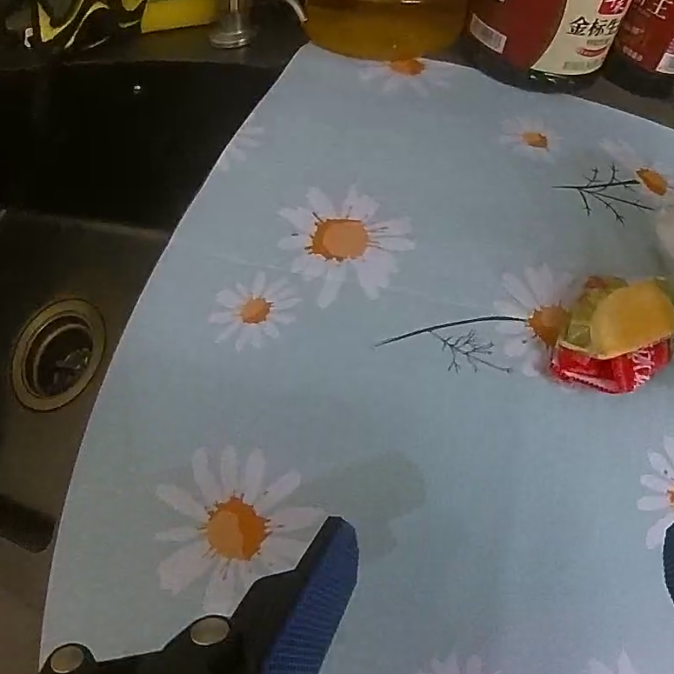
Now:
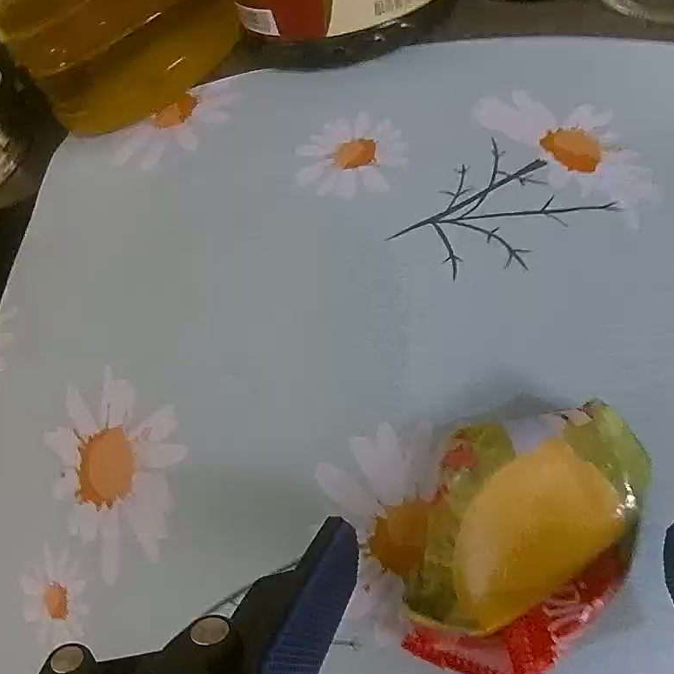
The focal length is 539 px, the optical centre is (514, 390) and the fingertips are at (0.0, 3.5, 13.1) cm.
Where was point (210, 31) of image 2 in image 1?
[443, 27]
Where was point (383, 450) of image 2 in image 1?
[543, 277]
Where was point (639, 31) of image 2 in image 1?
out of view
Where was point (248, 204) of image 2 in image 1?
[467, 140]
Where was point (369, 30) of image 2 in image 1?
[554, 75]
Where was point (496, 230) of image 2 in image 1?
[610, 204]
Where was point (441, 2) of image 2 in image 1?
[592, 75]
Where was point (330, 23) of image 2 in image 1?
[537, 61]
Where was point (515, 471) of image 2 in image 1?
[628, 290]
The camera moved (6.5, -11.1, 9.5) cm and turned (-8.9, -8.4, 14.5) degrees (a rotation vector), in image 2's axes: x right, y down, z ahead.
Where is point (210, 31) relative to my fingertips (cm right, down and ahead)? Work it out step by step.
Match in image 1: (443, 27)
Lens distortion: too large to triangulate
Depth by eye ≈ 17.1 cm
Right of the camera ≈ -13.6 cm
Down from the camera ≈ -16.0 cm
From the fingertips = (right, down, depth) - fingertips = (-13.6, -16.0, 17.1) - (0.0, 3.5, 13.1) = (-13.6, -19.5, 4.0) cm
Between the fingers? no
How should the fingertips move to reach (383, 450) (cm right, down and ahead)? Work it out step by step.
Match in image 1: (543, 277)
Lens distortion: small
Without the rotation = (543, 277) rotated by (8.9, 8.4, -14.5) degrees = (584, 170)
Disparity in y = 170 - 450 = -280 px
Pixels from centre = 170 - 390 = -220 px
Depth = (focal length * move down - pixels from centre * move ahead) / disparity = (539 * (-11.1) - (-220) * 9.5) / (-280) = (-5982.9 - (-2090)) / (-280) = -3892.9 / (-280) = 13.9 cm
Right of the camera = (x - centre x) * depth / focal length = (383 - 514) * 13.9 / 539 = -3.4 cm
Down from the camera = (y - centre y) * depth / focal length = (450 - 390) * 13.9 / 539 = 1.5 cm
From the fingertips = (right, down, depth) - fingertips = (-3.4, 1.5, 13.9) - (0.0, 3.5, 13.1) = (-3.4, -2.0, 0.8) cm
Between the fingers? maybe
